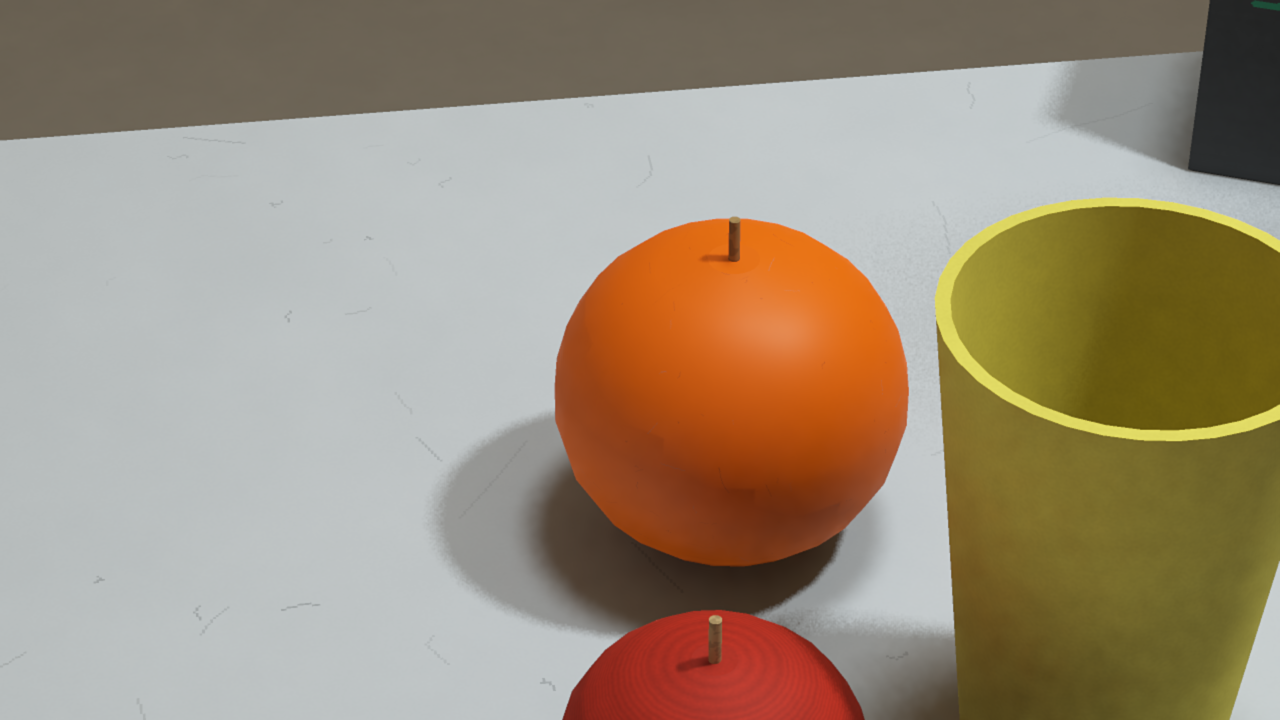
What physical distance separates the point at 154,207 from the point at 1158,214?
302 millimetres

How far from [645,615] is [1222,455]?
16.5 centimetres

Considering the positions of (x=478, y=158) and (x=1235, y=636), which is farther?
(x=478, y=158)

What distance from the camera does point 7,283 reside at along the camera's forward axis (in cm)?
77.4

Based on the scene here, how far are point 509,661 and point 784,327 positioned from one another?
9.5 centimetres

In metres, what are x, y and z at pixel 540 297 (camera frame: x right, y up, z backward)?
(-0.025, 0.016, -0.769)

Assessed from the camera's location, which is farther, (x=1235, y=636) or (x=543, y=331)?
(x=543, y=331)

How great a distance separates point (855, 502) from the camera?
66.3 cm

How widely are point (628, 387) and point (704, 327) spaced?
2.1cm

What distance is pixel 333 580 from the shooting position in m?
0.684

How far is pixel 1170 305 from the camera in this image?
615mm

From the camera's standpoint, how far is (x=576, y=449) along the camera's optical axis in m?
0.665

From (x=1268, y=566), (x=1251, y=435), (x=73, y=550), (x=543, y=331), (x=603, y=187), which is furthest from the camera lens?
(x=603, y=187)

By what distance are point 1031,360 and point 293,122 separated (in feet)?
0.928

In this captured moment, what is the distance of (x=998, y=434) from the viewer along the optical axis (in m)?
0.564

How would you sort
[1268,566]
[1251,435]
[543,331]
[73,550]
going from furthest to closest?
[543,331]
[73,550]
[1268,566]
[1251,435]

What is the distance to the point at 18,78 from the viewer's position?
2305mm

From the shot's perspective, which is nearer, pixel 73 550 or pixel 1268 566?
pixel 1268 566

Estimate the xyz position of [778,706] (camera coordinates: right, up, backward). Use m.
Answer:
(0.026, -0.065, -0.573)

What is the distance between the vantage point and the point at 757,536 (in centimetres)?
65.5

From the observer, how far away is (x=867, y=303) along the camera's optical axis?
0.663 m

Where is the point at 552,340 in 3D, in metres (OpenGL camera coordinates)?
(-0.022, 0.005, -0.755)

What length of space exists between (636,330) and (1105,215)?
0.344ft
